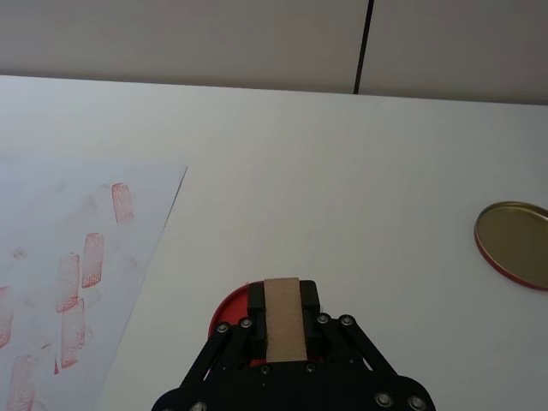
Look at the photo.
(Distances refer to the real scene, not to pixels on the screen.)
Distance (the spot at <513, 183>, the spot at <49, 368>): 33.9 centimetres
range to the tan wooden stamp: 15.3 centimetres
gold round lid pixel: <515, 243>
